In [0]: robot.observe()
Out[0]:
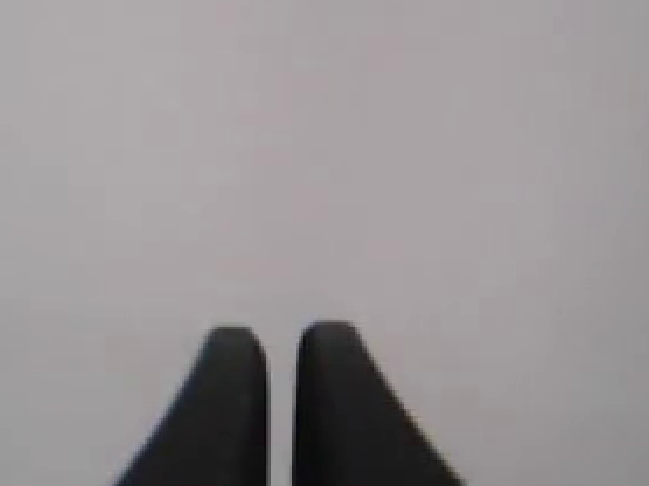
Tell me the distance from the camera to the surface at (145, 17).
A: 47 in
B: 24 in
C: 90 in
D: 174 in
B
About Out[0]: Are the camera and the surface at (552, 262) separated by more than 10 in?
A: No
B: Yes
B
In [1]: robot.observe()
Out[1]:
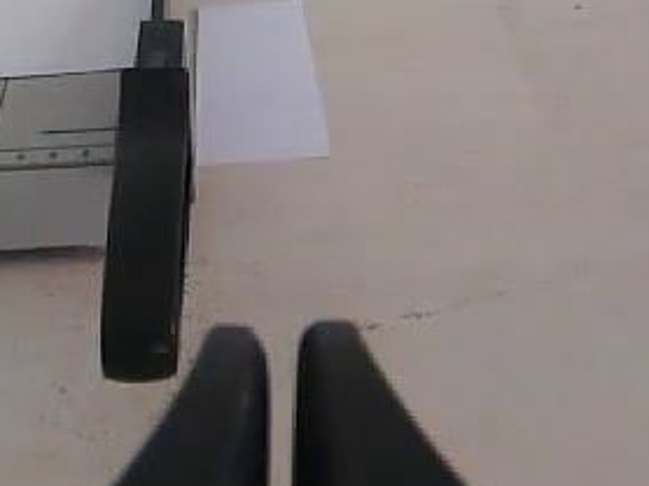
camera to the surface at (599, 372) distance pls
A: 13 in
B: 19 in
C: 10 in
A
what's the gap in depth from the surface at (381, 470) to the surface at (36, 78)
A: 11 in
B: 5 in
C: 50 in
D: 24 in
A
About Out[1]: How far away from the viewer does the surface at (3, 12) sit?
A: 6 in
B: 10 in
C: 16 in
C
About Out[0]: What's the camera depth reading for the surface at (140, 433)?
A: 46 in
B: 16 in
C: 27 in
C
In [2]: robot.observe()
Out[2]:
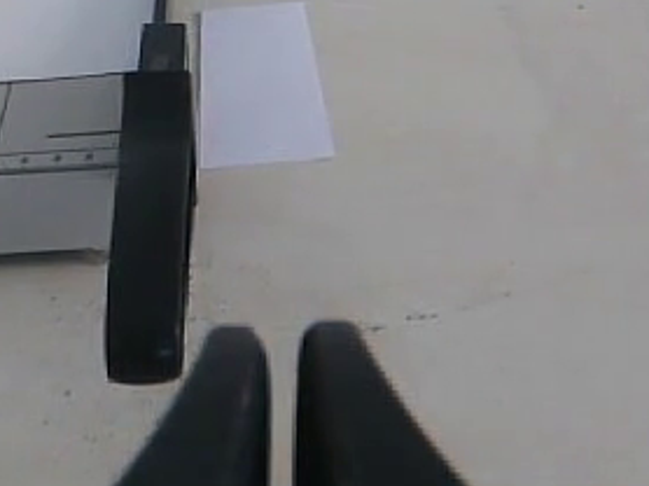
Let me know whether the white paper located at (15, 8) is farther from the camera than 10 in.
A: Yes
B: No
A
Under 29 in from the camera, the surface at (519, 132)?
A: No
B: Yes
B
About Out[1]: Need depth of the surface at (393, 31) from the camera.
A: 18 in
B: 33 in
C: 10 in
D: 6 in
A
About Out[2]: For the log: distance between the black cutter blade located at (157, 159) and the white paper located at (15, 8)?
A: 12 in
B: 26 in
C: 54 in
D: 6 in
D
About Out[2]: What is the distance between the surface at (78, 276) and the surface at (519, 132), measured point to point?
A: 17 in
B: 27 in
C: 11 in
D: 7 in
D
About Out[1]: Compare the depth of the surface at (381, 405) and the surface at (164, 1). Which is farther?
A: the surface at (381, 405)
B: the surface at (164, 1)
B
